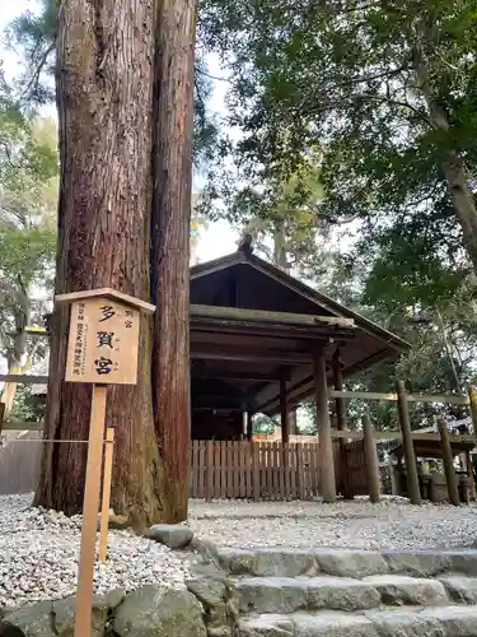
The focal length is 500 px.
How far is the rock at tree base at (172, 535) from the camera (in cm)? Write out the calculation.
Endpoints: (145, 536), (193, 537)
Physical span ≈ 34.9 cm
Apparent span = sqrt((193 - 145)^2 + (537 - 536)^2) = 48 px
Distance from the camera = focal length * physical span / apparent span = 500 * 34.9 / 48 = 363.5 cm
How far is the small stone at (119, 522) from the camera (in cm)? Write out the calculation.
Endpoints: (108, 523), (130, 523)
Physical span ≈ 17.2 cm
Apparent span = 130 - 108 = 22 px
Distance from the camera = focal length * physical span / apparent span = 500 * 17.2 / 22 = 390.9 cm
